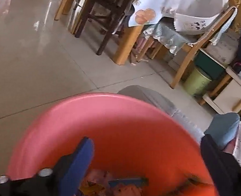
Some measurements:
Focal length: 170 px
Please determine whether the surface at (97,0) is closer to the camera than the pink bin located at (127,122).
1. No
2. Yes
1.

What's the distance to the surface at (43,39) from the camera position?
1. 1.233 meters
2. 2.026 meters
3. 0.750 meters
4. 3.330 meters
1.

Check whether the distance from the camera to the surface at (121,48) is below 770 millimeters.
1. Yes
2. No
2.

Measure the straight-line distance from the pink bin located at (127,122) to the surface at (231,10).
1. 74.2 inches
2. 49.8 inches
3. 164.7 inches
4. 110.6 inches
2.

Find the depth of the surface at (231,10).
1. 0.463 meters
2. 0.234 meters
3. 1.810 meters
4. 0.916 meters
4.

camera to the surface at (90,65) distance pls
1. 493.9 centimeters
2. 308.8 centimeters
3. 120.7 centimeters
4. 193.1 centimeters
3.

